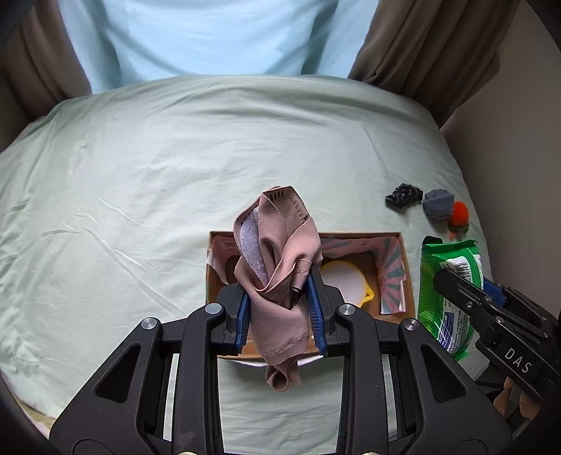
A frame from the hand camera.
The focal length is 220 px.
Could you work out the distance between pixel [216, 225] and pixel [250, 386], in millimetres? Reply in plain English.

Estimated: 294mm.

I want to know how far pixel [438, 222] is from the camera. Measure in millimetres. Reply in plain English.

Maybe 462mm.

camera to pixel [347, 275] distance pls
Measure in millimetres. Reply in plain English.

362mm, roughly.

